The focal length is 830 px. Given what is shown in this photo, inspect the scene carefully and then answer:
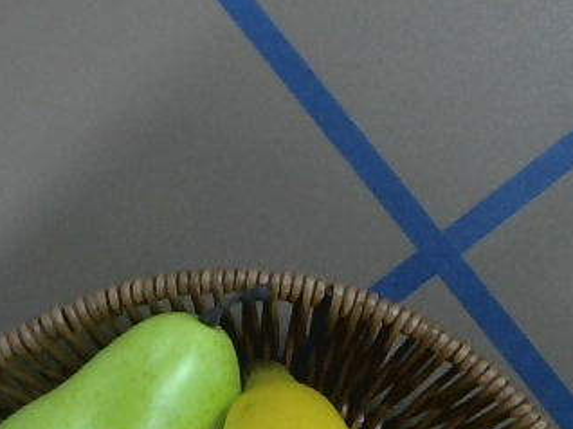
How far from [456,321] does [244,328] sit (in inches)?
2.95

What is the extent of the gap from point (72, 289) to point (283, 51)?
0.106m

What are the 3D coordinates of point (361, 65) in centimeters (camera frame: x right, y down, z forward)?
(2.5, -5.0, 27.7)

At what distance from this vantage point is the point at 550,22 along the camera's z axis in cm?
27.6

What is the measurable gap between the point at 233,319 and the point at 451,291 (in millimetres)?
77

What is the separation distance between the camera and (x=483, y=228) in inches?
10.79

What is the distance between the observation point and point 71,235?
27.8 cm

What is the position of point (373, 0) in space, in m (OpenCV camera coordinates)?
(0.029, -0.072, 0.277)

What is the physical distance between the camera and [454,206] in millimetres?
275

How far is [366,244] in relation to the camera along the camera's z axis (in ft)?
0.902

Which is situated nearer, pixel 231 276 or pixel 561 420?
pixel 231 276

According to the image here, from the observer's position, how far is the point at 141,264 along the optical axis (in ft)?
0.908

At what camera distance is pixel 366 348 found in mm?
240

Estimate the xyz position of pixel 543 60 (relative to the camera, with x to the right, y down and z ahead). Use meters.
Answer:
(0.086, -0.052, 0.275)

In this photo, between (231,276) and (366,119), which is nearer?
(231,276)

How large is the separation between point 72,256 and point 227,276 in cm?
7.0

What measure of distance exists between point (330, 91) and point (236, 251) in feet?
0.203

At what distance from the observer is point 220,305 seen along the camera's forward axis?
0.229 meters

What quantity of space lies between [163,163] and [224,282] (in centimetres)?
6.2

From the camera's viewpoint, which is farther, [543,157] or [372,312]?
[543,157]

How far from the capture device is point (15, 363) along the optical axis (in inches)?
9.40
